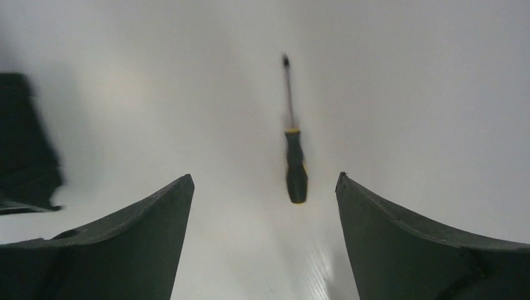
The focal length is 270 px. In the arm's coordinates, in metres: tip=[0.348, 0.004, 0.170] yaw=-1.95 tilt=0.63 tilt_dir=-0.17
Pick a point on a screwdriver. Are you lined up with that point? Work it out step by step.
Screwdriver: pixel (297, 174)
Going straight down, the gripper lands at: (286, 126)
Offset right in the picture ≈ 0.014 m
Offset up in the picture ≈ -0.051 m
Picture right, in the arm's axes = (cos(yaw), sin(yaw)) = (cos(-1.95), sin(-1.95)) = (-0.370, -0.929)
Picture up, in the arm's axes = (-sin(yaw), cos(yaw)) = (0.929, -0.370)
Move = offset right × picture right + offset up × picture up = 0.014 × (-0.370, -0.929) + (-0.051) × (0.929, -0.370) = (-0.053, 0.006) m
New position = tip + move = (0.348, 0.004) + (-0.053, 0.006) = (0.295, 0.010) m
Length of the move = √((-0.053)² + 0.006²) = 0.053 m
Lined up (within 0.02 m)? 0.053 ≥ 0.02, so no
